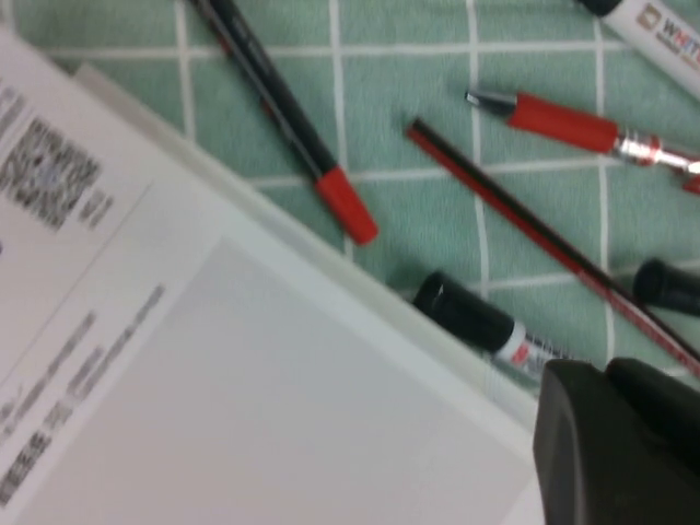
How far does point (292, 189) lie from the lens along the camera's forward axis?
0.657 feet

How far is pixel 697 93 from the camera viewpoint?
22.4 cm

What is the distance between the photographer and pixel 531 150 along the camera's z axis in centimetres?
21.8

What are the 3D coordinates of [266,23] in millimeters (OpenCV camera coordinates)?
(-23, -74, 200)

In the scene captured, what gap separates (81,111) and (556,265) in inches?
5.99

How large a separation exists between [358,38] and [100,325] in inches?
4.49

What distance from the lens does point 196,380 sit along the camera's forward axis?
18.3 cm

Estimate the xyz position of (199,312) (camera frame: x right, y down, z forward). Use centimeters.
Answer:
(-4.0, 1.1, 18.3)

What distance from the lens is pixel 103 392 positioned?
0.18 meters

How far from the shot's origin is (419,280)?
21.1 cm

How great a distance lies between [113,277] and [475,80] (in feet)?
0.41

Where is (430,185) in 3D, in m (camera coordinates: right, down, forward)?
(0.027, -0.027, 0.208)

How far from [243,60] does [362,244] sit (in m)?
0.06

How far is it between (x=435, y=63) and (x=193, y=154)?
80 millimetres

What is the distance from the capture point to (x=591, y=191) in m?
0.22

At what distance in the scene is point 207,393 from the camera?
0.605 feet

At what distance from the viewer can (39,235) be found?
0.17 m

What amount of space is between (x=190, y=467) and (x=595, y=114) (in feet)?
0.56
